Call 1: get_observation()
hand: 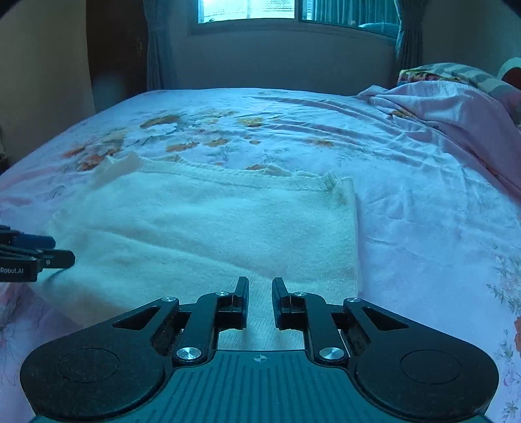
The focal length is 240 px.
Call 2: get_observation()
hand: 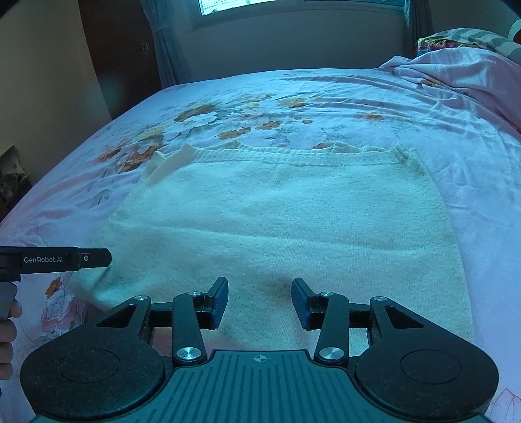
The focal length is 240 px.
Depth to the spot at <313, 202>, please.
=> It's 24.5 centimetres away.
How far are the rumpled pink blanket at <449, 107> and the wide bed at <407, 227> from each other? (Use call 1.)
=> Looks like 51.5 centimetres.
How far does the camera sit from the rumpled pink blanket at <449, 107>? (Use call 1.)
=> Roughly 45.6 centimetres.
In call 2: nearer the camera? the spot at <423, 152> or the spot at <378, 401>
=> That would be the spot at <378, 401>.
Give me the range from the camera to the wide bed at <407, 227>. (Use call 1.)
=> 25.0 centimetres, roughly.
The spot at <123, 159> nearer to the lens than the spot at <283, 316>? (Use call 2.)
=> nope
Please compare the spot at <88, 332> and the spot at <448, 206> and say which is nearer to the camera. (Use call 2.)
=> The spot at <88, 332> is closer.
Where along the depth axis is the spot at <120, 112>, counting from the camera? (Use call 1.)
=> Somewhere near 78.8 centimetres.
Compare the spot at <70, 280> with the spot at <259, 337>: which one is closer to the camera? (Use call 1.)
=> It's the spot at <259, 337>.
